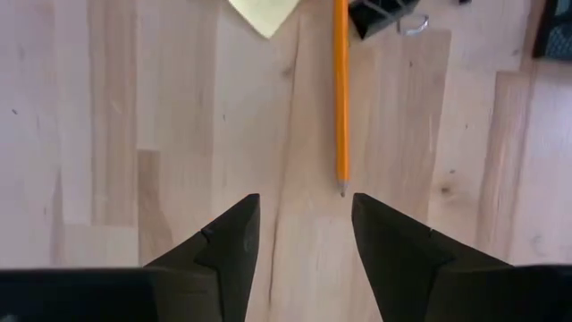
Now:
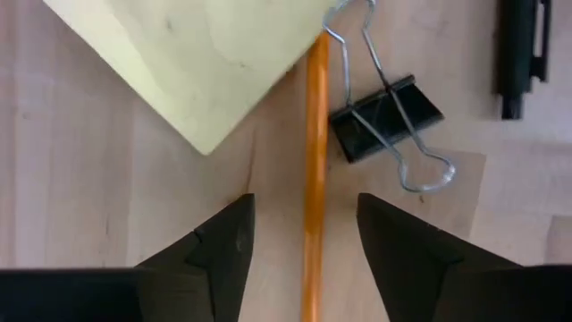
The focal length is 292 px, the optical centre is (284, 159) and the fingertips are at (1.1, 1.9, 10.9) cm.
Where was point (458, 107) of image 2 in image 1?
out of view
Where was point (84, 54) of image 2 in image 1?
out of view
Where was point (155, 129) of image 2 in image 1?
[232, 23]
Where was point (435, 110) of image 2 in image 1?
out of view
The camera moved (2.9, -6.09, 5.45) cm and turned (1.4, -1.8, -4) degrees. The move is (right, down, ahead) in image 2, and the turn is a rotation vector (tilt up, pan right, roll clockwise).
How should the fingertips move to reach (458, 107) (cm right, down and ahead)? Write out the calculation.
Match in image 1: out of view, so can't triangulate
Depth by eye ≈ 10.6 cm
Right of the camera = (x − centre x) × depth / focal length = (458 − 284) × 10.6 / 292 = 6.3 cm
Down from the camera = (y − centre y) × depth / focal length = (107 − 159) × 10.6 / 292 = -1.9 cm
From the fingertips = (right, down, depth) − fingertips = (6.3, -1.9, 10.6) − (1.1, 1.9, 10.9) = (5.2, -3.8, -0.3) cm
Would the fingertips close on that exact spot? no
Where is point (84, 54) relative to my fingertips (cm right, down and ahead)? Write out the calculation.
Match in image 1: out of view, so can't triangulate
Depth by eye ≈ 10.2 cm
Right of the camera = (x − centre x) × depth / focal length = (84 − 284) × 10.2 / 292 = -7.0 cm
Down from the camera = (y − centre y) × depth / focal length = (54 − 159) × 10.2 / 292 = -3.7 cm
From the fingertips = (right, down, depth) − fingertips = (-7.0, -3.7, 10.2) − (1.1, 1.9, 10.9) = (-8.1, -5.6, -0.7) cm
Would the fingertips close on that exact spot? no
